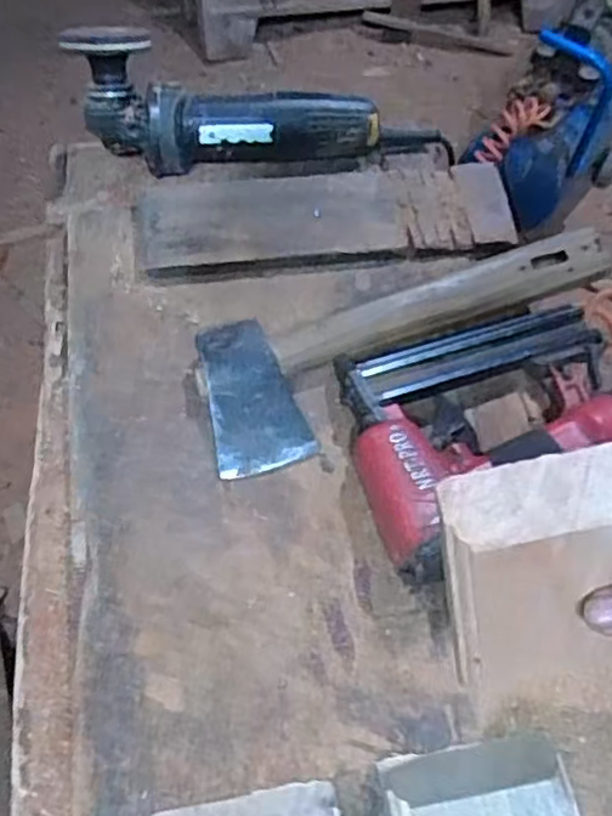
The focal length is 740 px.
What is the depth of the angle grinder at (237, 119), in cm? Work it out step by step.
Edge pixels: (56, 41), (454, 162)
Physical size: about 37.1 cm
Size in the image = sqrt((454 - 56)^2 + (162 - 41)^2) = 416 px
Depth = focal length * physical size / size in the image = 740 * 37.1 / 416 = 66.0 cm
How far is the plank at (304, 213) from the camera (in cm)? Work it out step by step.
Edge pixels: (137, 232), (509, 205)
Physical size: about 31.9 cm
Size in the image = sqrt((509 - 137)^2 + (232 - 205)^2) = 373 px
Depth = focal length * physical size / size in the image = 740 * 31.9 / 373 = 63.3 cm
